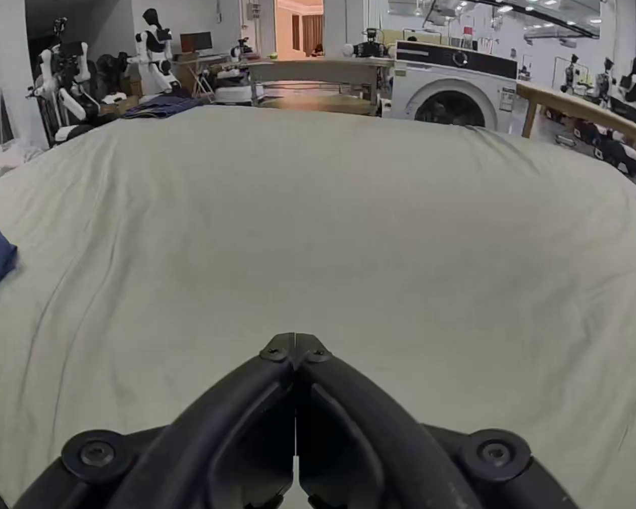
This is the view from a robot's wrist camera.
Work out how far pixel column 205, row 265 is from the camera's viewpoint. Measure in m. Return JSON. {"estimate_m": 0.29}
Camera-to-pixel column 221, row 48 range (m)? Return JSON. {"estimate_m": 4.66}
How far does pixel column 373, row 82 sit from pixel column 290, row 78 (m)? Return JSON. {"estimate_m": 0.46}
